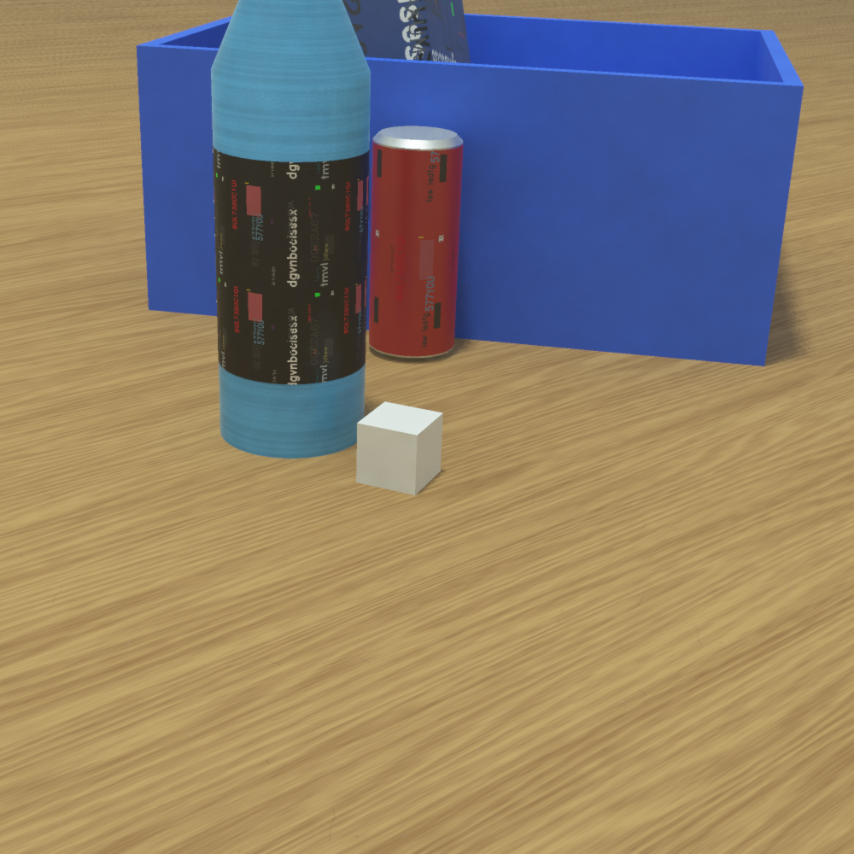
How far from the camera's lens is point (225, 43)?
625mm

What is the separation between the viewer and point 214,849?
1.347ft

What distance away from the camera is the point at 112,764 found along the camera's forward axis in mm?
447

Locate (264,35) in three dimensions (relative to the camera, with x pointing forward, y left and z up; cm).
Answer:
(61.0, 7.4, 17.7)

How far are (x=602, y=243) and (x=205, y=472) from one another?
301 millimetres

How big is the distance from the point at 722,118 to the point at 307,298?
11.43 inches

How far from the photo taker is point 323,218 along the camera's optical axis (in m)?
0.637

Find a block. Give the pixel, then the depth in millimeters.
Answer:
(399,447), 640 millimeters

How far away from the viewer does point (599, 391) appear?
2.569 ft

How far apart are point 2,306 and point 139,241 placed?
0.182 metres

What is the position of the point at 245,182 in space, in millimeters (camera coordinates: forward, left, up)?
(631, 85, 115)

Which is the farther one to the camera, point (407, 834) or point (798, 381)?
point (798, 381)

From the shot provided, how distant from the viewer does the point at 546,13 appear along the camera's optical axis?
2.822m

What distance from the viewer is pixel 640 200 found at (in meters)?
0.809

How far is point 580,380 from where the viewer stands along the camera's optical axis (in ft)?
2.621

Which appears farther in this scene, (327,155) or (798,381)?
(798,381)

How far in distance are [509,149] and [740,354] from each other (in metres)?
0.191

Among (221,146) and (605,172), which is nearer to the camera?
(221,146)
